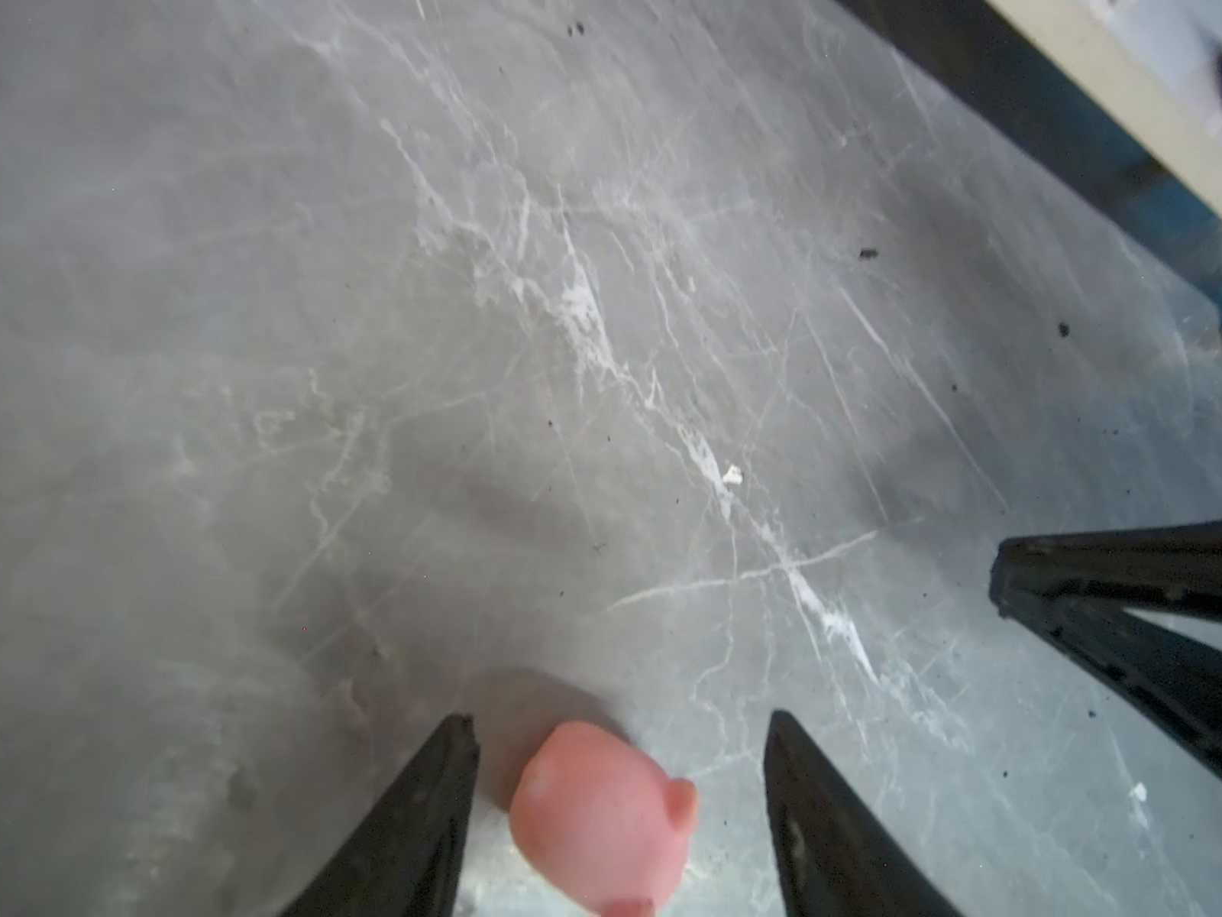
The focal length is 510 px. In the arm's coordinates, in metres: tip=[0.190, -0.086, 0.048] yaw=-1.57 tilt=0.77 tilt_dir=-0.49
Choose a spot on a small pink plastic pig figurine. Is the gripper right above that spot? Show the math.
Small pink plastic pig figurine: at (604, 823)
Going straight down, the gripper lands at: (545, 692)
Offset right in the image ~ 0.008 m
Offset up in the image ~ -0.022 m
Image right, in the arm's axes = (cos(yaw), sin(yaw)) = (cos(-1.57), sin(-1.57)) = (0.001, -1.000)
Image up, in the arm's axes = (-sin(yaw), cos(yaw)) = (1.000, 0.001)
Move = offset right * image right + offset up * image up = 0.008 * (0.001, -1.000) + (-0.022) * (1.000, 0.001) = (-0.022, -0.008) m
Target = tip + move = (0.190, -0.086) + (-0.022, -0.008) = (0.168, -0.094) m
Distance to move = sqrt((-0.022)**2 + (-0.008)**2) = 0.023 m
Lined up (within 0.02 m)? 0.023 >= 0.02, so no
